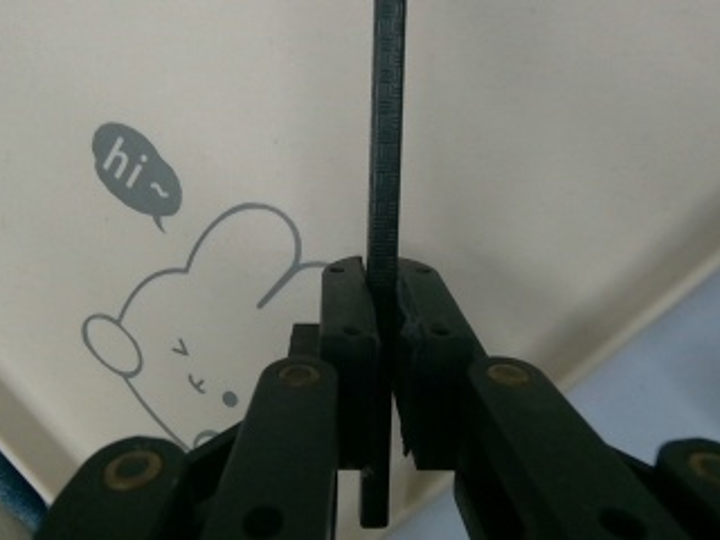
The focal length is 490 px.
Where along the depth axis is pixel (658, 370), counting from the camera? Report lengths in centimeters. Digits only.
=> 11.7
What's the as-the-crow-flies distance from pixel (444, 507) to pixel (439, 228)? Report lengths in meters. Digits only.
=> 0.069
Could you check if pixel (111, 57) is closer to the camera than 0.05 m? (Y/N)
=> N.
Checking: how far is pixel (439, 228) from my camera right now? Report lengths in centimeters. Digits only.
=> 12.0
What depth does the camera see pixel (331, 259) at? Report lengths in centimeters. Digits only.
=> 12.5
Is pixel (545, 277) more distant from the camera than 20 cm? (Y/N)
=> N.
